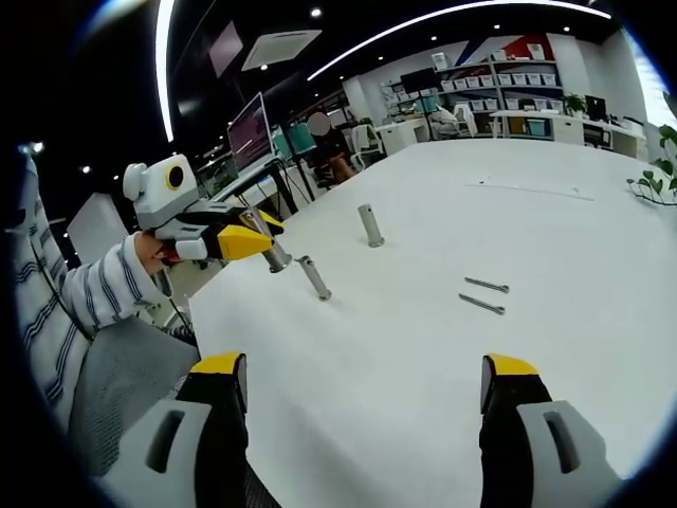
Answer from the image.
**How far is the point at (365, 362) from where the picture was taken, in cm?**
roughly 19.0 centimetres

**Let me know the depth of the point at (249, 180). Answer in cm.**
roughly 59.0 centimetres

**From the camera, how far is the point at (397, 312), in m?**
roughly 0.226 metres

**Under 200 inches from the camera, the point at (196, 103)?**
yes

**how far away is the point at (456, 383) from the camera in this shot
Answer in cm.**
roughly 14.2 centimetres

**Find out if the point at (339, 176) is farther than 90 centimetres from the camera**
yes

